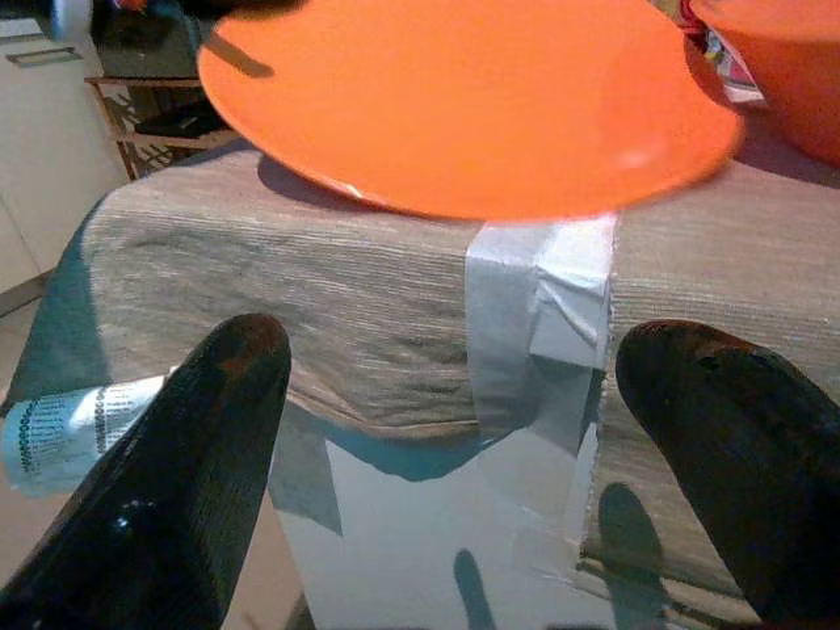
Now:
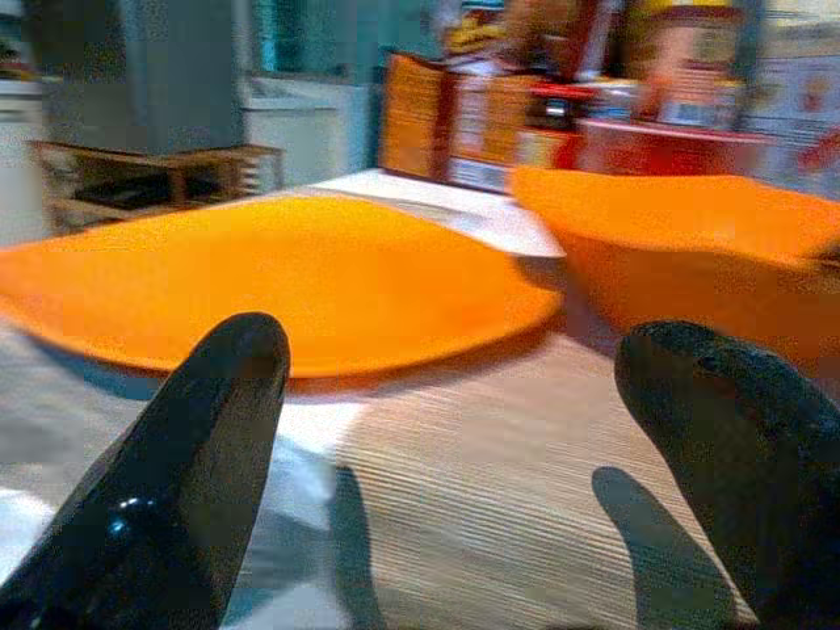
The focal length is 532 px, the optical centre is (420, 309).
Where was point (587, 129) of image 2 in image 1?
out of view
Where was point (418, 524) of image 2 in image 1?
hidden
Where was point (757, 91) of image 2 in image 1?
out of view
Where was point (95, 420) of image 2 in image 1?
[335, 288]
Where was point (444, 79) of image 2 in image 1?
out of view
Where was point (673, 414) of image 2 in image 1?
on the gripper
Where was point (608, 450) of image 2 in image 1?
out of view
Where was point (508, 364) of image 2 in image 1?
[733, 197]
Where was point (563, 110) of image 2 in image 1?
out of view
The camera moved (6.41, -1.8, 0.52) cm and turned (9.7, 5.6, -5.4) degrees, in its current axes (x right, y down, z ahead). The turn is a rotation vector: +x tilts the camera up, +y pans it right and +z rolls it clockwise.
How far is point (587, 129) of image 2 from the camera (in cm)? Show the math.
Match in image 1: out of view, so can't triangulate
Depth by eye ≈ 38.9 cm
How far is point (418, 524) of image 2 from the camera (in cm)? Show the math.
Match in image 1: hidden, so can't triangulate
Depth by eye ≈ 14.5 cm
